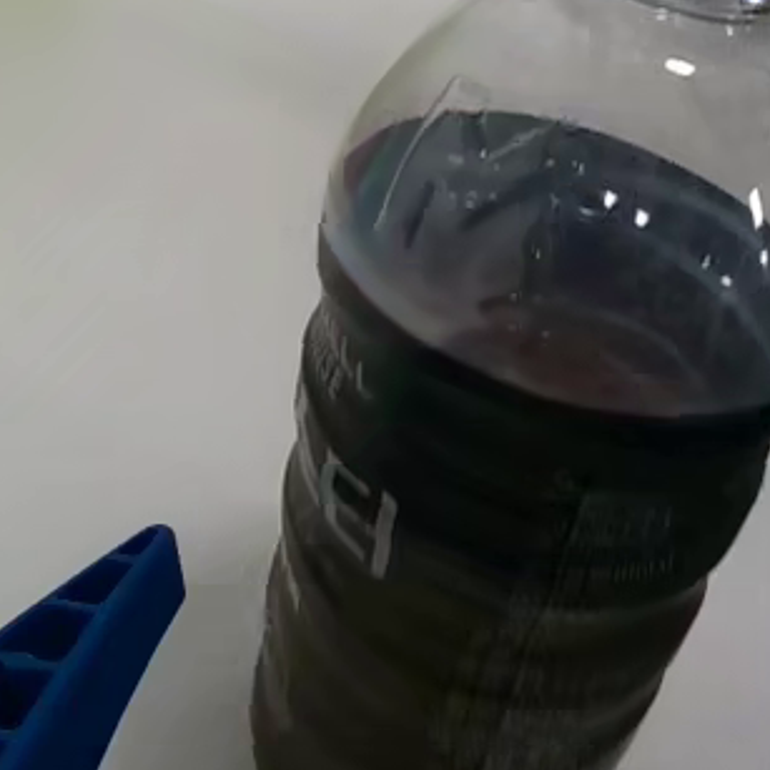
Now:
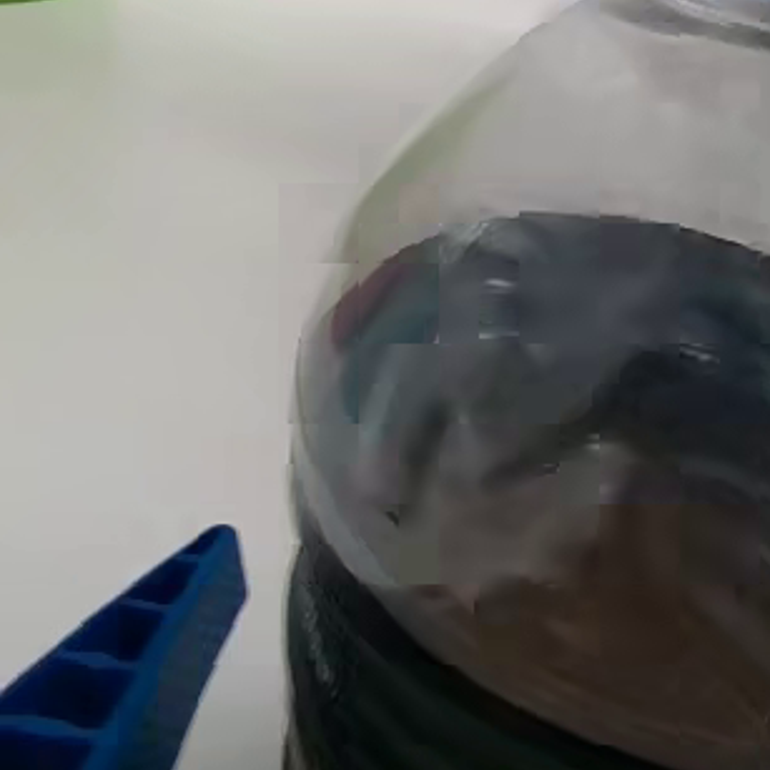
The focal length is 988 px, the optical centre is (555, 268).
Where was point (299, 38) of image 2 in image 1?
out of view
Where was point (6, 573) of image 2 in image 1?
[26, 403]
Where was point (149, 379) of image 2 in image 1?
[139, 263]
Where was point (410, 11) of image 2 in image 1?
out of view
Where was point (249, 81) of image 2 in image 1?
[223, 14]
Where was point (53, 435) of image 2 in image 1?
[59, 302]
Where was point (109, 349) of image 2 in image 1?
[103, 237]
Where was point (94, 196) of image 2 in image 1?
[83, 109]
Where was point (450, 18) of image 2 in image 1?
out of view
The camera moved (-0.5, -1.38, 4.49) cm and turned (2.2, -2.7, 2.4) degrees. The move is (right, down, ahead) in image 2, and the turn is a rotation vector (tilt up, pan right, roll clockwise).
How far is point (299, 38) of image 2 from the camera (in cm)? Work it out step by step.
Match in image 1: out of view, so can't triangulate
Depth ≈ 49.6 cm
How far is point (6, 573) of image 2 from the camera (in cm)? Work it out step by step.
Match in image 1: (26, 403)
Lens distortion: small
With the camera's turn undone = (26, 403) rotated by (-2.2, 2.7, -2.4) degrees = (88, 459)
Parallax in y = 459 - 573 = -114 px
Pixels from centre = 459 - 268 = 191 px
Depth = (focal length × move down - pixels from centre × move ahead) / parallax = (988 × (-1.38) - 191 × 4.49) / (-114) = (-1363.44 - 857.59) / (-114) = -2221.03 / (-114) = 19.5 cm
